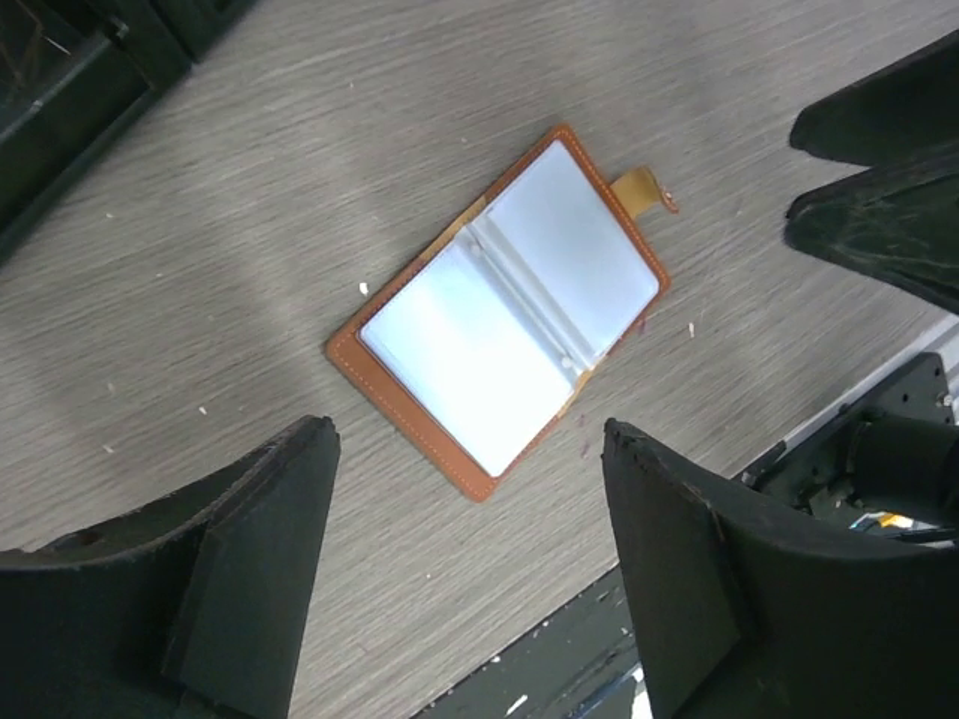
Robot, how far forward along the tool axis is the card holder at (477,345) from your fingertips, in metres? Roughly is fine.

0.09 m

